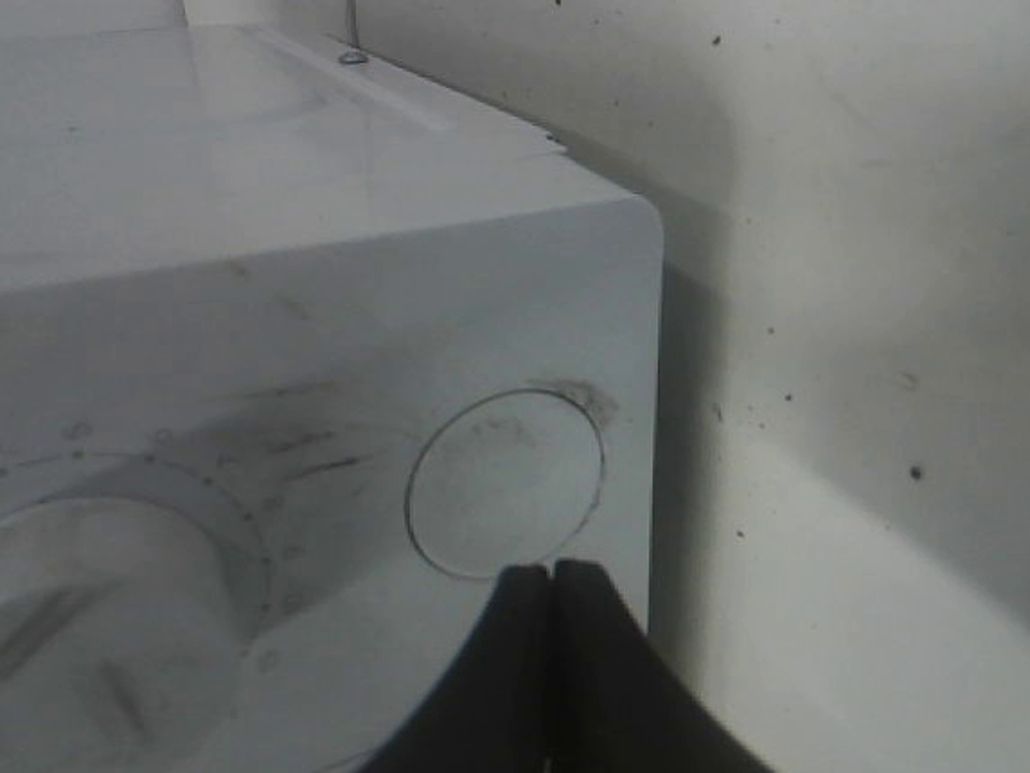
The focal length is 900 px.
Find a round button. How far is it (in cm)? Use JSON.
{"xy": [507, 475], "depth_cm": 14.7}
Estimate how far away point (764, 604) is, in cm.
17.0
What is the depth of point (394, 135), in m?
0.175
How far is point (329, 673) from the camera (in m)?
0.147
